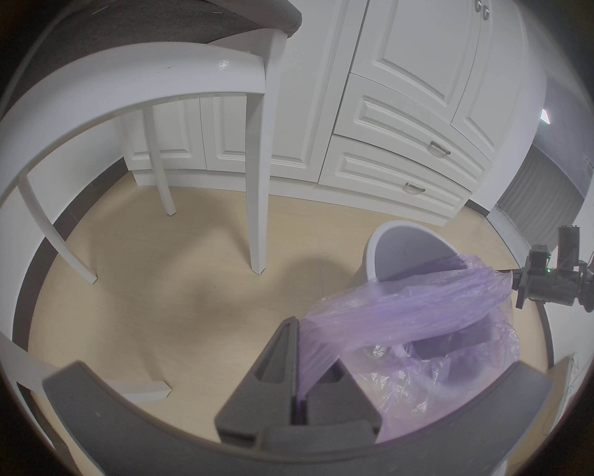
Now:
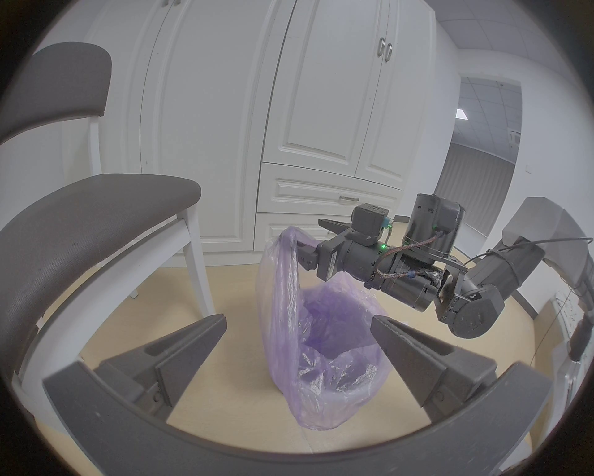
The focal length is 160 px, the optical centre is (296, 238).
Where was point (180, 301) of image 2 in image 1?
[222, 224]
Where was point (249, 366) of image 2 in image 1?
[291, 316]
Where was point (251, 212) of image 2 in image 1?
[327, 132]
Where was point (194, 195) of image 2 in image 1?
[290, 19]
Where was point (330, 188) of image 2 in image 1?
[423, 127]
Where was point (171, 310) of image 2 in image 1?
[210, 232]
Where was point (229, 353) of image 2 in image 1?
[269, 294]
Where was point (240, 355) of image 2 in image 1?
[283, 300]
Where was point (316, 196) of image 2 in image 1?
[405, 133]
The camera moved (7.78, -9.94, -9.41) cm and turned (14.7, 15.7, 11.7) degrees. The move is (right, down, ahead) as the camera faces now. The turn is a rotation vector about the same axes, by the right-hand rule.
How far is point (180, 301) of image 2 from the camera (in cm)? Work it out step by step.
Same point in image 1: (222, 224)
Lens distortion: too large to triangulate
Depth ≈ 47.0 cm
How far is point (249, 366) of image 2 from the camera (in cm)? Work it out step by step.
Same point in image 1: (291, 316)
Lens distortion: too large to triangulate
Depth ≈ 35.5 cm
